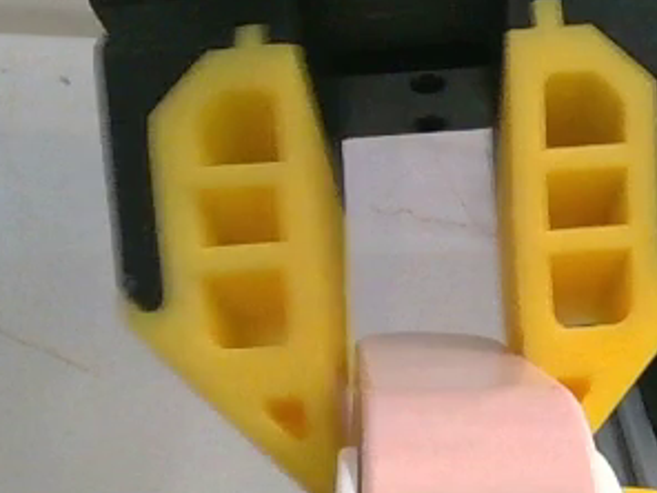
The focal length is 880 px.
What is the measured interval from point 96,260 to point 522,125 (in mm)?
383

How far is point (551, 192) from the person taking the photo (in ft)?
0.37

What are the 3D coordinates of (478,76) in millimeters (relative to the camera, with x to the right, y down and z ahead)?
(27, -31, 157)

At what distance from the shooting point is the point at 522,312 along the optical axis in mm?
112

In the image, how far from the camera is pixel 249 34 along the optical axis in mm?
120

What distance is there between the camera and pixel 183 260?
0.12 meters

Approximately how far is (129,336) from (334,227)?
1.028ft

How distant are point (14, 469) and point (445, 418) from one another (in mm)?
323

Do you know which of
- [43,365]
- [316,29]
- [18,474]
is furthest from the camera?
[43,365]

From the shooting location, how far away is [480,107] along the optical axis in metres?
0.17

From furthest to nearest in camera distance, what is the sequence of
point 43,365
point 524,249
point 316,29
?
1. point 43,365
2. point 316,29
3. point 524,249

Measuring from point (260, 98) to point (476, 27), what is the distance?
4.7 centimetres

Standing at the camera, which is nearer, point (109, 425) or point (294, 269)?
point (294, 269)

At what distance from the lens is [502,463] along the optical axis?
0.08 metres

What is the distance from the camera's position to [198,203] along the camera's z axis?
0.12 meters

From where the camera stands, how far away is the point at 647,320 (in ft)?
0.36

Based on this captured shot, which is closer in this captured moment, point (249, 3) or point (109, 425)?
point (249, 3)

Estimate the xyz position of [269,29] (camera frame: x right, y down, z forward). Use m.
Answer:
(-0.008, -0.029, 0.120)

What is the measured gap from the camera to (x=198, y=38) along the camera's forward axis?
12.0cm

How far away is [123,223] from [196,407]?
284 mm

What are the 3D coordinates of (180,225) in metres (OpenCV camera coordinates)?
(-0.019, -0.003, 0.118)

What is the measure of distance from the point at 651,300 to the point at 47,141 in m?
0.49

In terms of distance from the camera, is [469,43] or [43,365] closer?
[469,43]
